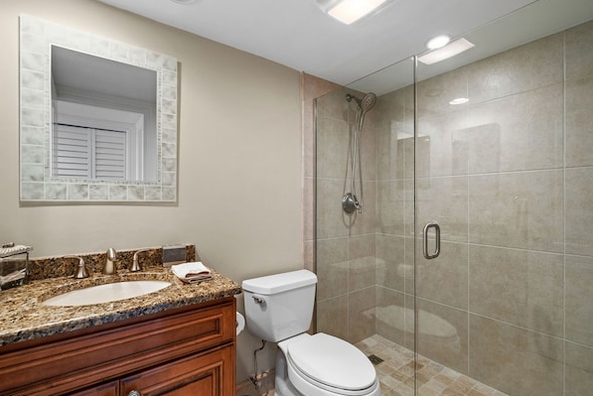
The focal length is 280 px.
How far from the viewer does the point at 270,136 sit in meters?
1.94

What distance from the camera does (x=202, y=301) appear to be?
1.07 metres

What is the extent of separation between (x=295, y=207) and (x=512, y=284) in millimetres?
1429

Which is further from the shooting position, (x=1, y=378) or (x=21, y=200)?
(x=21, y=200)

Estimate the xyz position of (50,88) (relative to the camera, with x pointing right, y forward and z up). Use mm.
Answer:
(-1127, 1241, 499)

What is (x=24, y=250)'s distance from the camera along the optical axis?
1.11m

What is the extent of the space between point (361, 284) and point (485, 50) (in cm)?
167

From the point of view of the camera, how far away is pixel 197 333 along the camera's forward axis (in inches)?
42.3

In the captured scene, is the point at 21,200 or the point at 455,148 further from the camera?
the point at 455,148

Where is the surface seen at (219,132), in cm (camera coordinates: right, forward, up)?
(-48, 171, 40)

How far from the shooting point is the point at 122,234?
4.60ft

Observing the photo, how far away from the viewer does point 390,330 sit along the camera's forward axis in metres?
1.96

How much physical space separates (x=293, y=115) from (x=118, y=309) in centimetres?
162

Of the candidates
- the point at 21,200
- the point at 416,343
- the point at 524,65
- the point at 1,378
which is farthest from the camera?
the point at 416,343

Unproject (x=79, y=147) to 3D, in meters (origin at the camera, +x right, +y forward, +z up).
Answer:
(-1.04, 1.31, 0.24)

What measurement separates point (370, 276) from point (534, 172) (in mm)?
1155

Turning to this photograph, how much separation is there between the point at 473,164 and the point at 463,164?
53 mm

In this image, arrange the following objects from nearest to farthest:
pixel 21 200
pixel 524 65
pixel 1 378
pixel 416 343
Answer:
pixel 1 378, pixel 21 200, pixel 524 65, pixel 416 343

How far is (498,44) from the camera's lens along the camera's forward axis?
1.60m

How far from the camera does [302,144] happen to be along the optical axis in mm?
2108

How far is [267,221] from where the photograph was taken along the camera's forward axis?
1930 millimetres

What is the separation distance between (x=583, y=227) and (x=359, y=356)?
1.32 m
